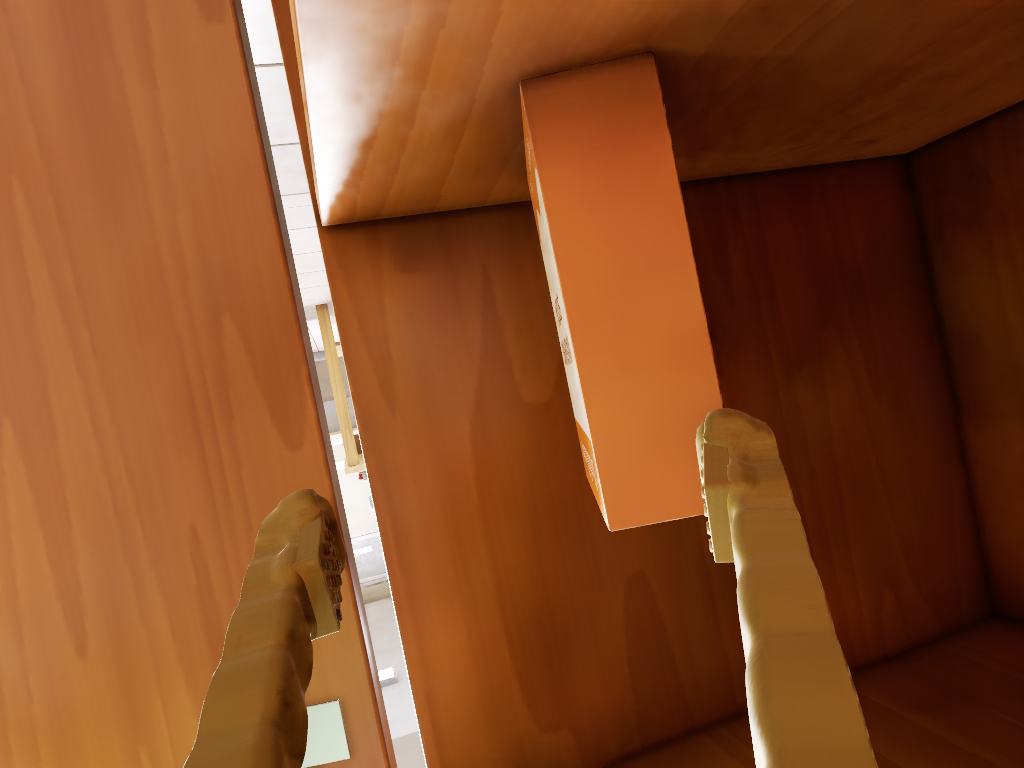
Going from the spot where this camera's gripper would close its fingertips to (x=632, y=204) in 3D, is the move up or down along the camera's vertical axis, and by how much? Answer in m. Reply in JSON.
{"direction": "up", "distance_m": 0.095}

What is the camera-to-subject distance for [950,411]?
1.556 ft

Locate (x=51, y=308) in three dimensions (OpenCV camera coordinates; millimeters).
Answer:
(-260, -43, 355)

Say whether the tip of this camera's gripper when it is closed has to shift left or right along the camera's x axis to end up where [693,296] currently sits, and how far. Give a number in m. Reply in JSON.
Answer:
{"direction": "right", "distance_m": 0.065}

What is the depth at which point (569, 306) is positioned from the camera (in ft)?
0.758

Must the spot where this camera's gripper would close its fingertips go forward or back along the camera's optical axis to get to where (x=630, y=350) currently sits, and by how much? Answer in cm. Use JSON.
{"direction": "forward", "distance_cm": 5.9}

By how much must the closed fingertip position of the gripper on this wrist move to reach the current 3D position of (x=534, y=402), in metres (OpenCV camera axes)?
(0.013, -0.018, 0.220)

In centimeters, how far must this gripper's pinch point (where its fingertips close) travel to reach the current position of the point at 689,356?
9.5

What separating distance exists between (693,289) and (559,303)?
0.057 metres

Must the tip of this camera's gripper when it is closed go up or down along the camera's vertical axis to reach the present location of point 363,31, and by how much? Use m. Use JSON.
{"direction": "up", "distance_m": 0.131}

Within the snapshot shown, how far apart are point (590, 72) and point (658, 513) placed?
0.163 m

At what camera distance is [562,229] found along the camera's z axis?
0.231 metres

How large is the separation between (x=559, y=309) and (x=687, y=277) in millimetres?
63

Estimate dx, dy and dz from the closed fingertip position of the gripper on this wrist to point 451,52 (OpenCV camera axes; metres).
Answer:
(-0.021, -0.136, 0.032)

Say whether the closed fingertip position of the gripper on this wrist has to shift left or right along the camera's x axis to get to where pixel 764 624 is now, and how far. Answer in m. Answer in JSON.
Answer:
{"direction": "right", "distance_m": 0.034}

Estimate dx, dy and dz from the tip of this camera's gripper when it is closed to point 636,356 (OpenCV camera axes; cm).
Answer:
(4.4, -3.9, 5.9)

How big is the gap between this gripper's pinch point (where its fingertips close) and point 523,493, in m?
0.219

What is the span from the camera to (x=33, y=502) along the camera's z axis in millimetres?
356

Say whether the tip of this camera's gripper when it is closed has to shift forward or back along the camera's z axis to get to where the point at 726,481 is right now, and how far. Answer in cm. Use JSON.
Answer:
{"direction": "back", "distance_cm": 4.2}

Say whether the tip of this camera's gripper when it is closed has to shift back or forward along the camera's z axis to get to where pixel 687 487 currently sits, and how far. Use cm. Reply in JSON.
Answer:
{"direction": "forward", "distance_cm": 5.9}
